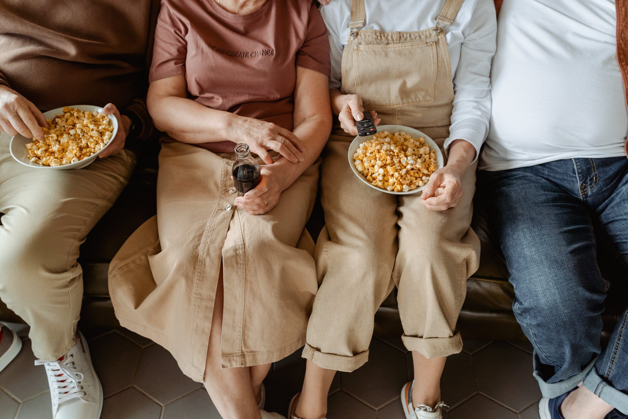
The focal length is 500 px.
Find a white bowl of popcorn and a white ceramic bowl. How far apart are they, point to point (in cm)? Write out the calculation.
White bowl of popcorn: pixel (66, 139), depth: about 128.3 cm
White ceramic bowl: pixel (22, 141), depth: about 128.7 cm
Gap across the image: about 11.6 cm
Depth gap = 128.7 - 128.3 = 0.4 cm
Distance = sqrt(gap across the image^2 + depth gap^2) = sqrt(11.6^2 + 0.4^2) = 11.6 cm
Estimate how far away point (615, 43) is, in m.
1.334
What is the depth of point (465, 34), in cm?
141.7
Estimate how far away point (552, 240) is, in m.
1.253
